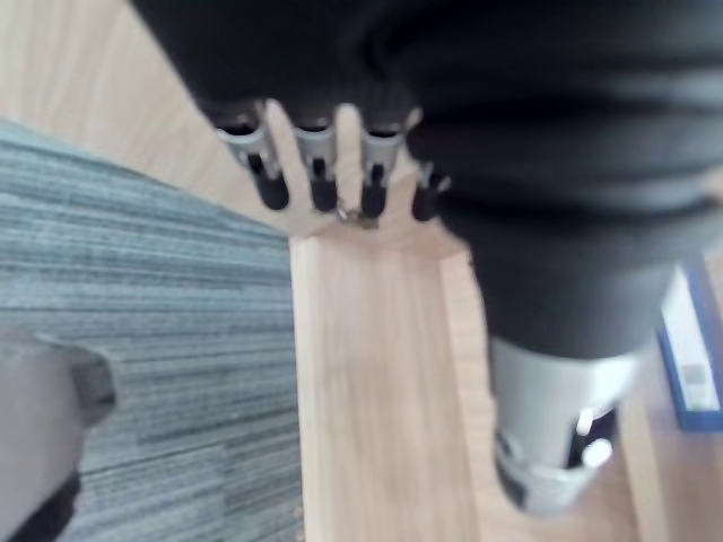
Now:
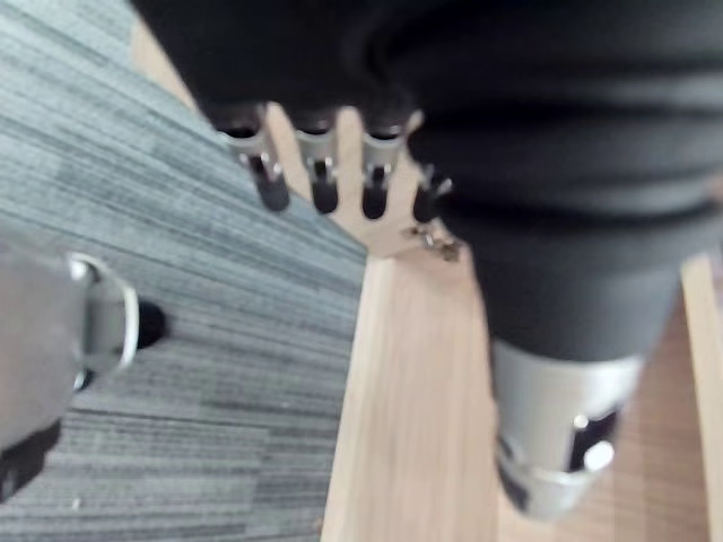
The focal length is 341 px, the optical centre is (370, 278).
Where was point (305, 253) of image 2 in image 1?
[216, 254]
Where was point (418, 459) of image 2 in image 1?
[383, 424]
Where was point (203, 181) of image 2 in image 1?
[67, 203]
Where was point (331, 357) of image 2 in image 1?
[274, 353]
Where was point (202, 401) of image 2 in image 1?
[139, 440]
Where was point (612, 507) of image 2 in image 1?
hidden
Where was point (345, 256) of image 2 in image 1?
[263, 245]
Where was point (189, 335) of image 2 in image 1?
hidden
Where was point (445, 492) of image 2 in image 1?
[415, 445]
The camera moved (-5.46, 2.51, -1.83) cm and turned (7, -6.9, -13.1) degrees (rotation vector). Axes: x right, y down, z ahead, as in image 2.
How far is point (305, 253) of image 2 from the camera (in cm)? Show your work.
Same point in image 1: (216, 254)
Lens distortion: small
Corrected for the turn = (216, 254) rotated by (-7, 6.9, 13.1) degrees = (268, 268)
Disparity in x = 268 - 305 = -37 px
Pixels from centre = 268 - 370 = -102 px
Depth = (focal length * move right - pixels from centre * move ahead) / disparity = (341 * (-5.46) - (-102) * (-1.83)) / (-37) = (-1861.86 - 186.66) / (-37) = -2048.52 / (-37) = 55.4 cm
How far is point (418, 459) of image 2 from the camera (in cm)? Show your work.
Same point in image 1: (383, 424)
Lens distortion: small
Corrected for the turn = (383, 424) rotated by (-7, 6.9, 13.1) degrees = (385, 481)
Disparity in x = 385 - 418 = -33 px
Pixels from centre = 385 - 370 = 15 px
Depth = (focal length * move right - pixels from centre * move ahead) / disparity = (341 * (-5.46) - 15 * (-1.83)) / (-33) = (-1861.86 - (-27.45)) / (-33) = -1834.41 / (-33) = 55.6 cm
